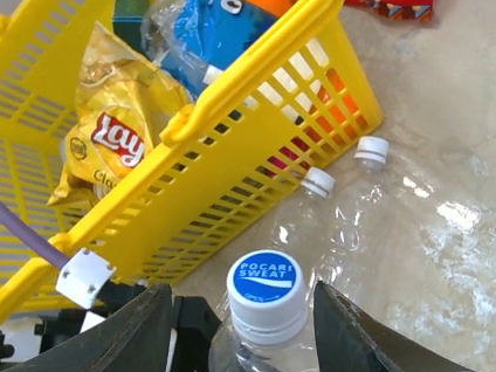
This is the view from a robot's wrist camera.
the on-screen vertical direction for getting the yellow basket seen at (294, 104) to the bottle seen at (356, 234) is down
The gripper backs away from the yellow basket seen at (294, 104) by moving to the left.
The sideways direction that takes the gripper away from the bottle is left.
